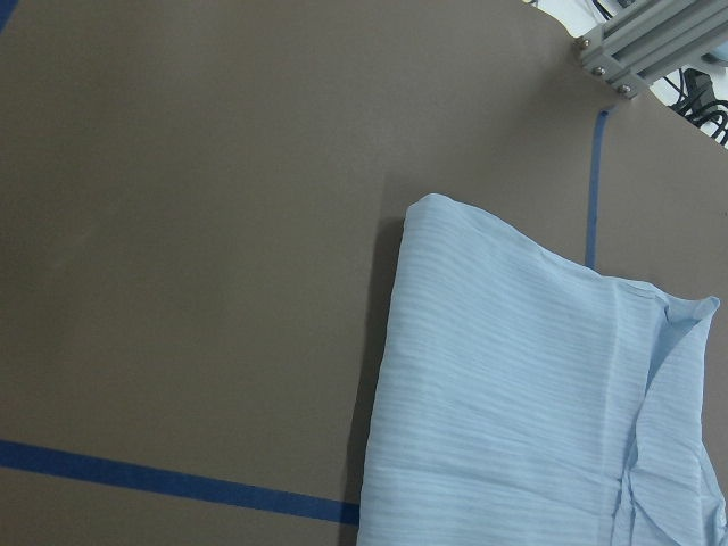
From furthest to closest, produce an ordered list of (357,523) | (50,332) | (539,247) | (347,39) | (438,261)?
1. (539,247)
2. (347,39)
3. (438,261)
4. (357,523)
5. (50,332)

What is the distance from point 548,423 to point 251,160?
0.825 feet

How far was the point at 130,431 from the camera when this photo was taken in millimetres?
233

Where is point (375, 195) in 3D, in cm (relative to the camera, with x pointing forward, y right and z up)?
(32.4, 0.7, 5.0)

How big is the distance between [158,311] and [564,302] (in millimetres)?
265

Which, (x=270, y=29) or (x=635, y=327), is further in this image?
(x=635, y=327)

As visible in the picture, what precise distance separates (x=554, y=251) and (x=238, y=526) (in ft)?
0.912

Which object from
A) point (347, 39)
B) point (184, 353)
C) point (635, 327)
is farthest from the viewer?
point (635, 327)

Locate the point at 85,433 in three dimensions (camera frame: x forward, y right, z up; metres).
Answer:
(0.225, -0.119, -0.067)

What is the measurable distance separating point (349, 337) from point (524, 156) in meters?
0.202

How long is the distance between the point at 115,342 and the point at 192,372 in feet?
0.121

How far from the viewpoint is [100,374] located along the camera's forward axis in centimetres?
23.3

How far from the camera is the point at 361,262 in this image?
0.310 m

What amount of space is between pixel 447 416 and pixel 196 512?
144 mm

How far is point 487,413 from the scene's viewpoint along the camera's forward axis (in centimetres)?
32.8

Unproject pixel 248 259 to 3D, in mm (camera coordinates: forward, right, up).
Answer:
(276, -61, 8)

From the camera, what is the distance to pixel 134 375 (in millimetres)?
239

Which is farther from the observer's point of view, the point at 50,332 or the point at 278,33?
the point at 278,33

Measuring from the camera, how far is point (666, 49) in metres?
0.415

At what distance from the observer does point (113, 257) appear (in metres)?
0.246

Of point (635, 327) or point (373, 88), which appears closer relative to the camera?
point (373, 88)

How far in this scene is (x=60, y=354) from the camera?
0.745 feet

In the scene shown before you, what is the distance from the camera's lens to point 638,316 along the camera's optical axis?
0.403 metres
